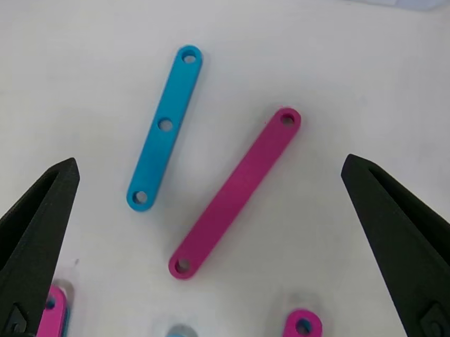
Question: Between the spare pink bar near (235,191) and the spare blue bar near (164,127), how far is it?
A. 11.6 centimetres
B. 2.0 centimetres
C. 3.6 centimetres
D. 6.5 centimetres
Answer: D. 6.5 centimetres

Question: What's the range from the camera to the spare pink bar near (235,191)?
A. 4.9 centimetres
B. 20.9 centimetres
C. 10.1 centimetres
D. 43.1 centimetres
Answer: B. 20.9 centimetres

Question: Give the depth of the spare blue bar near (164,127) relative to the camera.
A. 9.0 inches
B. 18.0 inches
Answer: A. 9.0 inches

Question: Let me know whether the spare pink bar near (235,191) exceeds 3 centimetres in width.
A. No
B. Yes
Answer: A. No

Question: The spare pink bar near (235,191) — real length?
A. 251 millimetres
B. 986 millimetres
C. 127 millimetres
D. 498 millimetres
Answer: C. 127 millimetres

